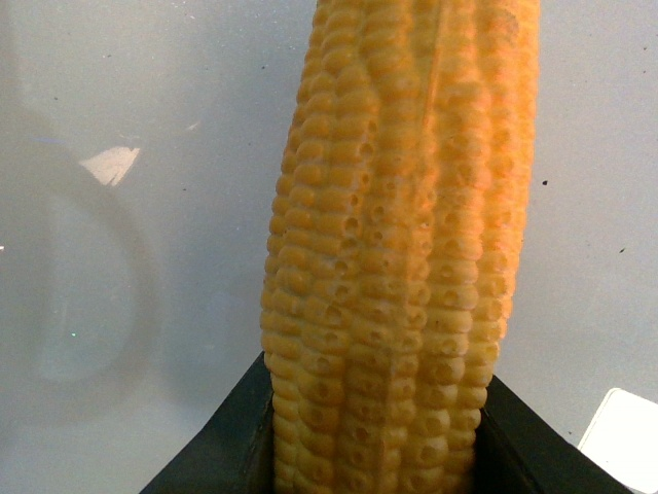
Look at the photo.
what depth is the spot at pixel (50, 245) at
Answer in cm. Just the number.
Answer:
11.6
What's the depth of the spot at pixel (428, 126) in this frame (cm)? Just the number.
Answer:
5.9
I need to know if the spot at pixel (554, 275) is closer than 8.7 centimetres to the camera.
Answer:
nope
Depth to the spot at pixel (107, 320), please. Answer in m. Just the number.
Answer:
0.121
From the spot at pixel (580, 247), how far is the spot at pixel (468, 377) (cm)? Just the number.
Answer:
7.0
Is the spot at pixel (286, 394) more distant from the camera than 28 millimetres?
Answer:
yep
